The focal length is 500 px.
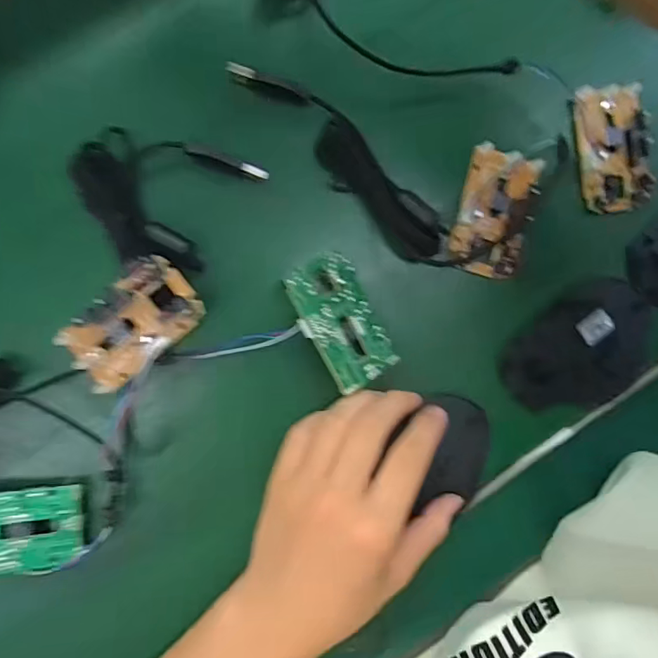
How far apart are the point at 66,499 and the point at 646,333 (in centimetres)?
38.5

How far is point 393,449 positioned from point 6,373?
0.226 metres

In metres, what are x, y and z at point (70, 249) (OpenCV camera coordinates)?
(-0.172, -0.053, 0.332)

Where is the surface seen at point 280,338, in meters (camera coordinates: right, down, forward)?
(-0.029, 0.006, 0.297)

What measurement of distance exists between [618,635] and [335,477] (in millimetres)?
138

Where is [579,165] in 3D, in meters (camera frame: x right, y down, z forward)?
(0.167, -0.108, 0.332)

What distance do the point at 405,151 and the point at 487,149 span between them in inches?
2.59

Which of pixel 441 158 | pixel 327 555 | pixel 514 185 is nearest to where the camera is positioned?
pixel 327 555

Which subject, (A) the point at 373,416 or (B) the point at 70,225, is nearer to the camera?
(A) the point at 373,416

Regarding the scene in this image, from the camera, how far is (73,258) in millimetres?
336

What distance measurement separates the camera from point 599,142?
1.078 feet

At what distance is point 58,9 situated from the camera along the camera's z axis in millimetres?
295

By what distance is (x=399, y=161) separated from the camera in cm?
36.5

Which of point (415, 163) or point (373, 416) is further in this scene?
point (415, 163)

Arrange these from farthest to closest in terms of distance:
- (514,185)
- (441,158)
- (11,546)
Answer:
(441,158) > (514,185) > (11,546)

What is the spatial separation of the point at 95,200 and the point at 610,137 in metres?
0.330

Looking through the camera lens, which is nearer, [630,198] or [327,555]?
[327,555]

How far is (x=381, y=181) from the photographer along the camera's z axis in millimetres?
301

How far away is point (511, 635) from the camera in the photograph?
24.6 cm

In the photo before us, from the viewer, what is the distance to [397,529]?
0.831ft

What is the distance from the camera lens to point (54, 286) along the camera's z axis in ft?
1.082

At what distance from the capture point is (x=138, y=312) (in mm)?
279

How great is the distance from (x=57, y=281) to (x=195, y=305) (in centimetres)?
12.1
